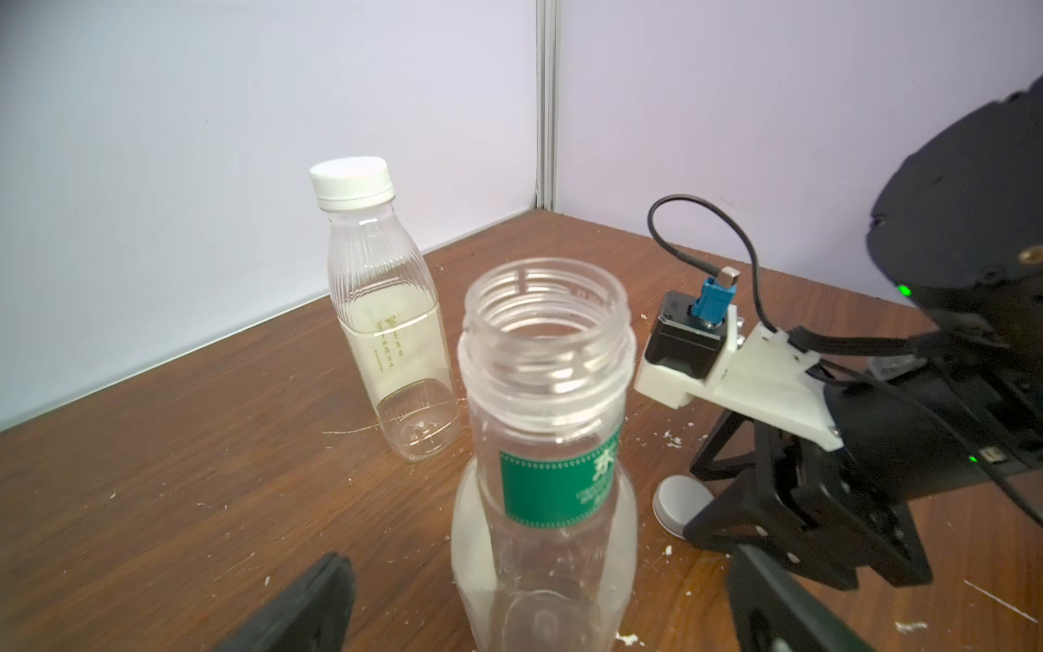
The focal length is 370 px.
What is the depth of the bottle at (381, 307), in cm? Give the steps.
True span ≈ 6.1 cm
Opposite edges: (340, 322), (434, 288)
Apparent span = √((434 - 340)² + (322 - 288)²) = 100 px
Distance from the camera = focal length × true span / apparent span = 370 × 6.1 / 100 = 22.6 cm
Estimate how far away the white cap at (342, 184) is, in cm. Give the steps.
True span ≈ 3.9 cm
Opposite edges: (315, 190), (389, 175)
Apparent span = √((389 - 315)² + (190 - 175)²) = 76 px
Distance from the camera = focal length × true span / apparent span = 370 × 3.9 / 76 = 19.0 cm
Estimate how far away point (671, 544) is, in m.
0.242
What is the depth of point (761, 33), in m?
0.462
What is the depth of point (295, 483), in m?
0.286
